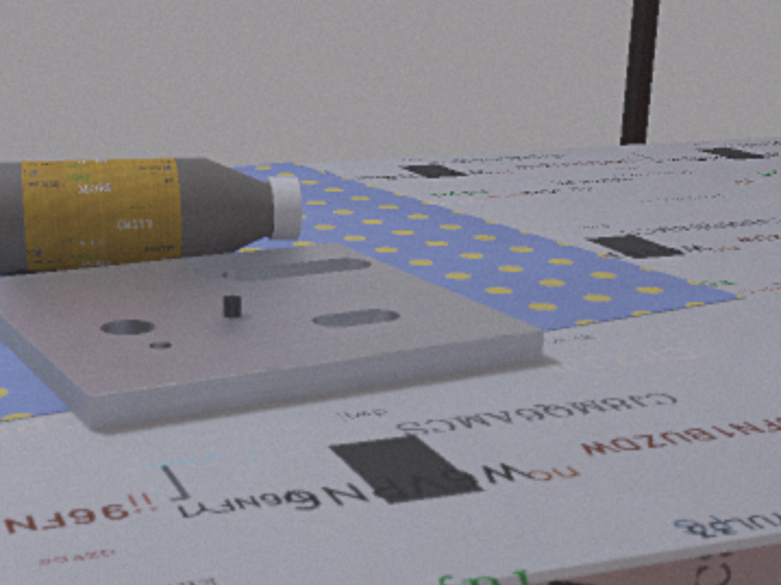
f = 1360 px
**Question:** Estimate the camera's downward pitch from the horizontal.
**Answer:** 15 degrees

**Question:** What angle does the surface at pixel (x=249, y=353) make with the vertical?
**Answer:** 90 degrees

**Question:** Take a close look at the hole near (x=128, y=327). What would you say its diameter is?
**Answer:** 21 millimetres

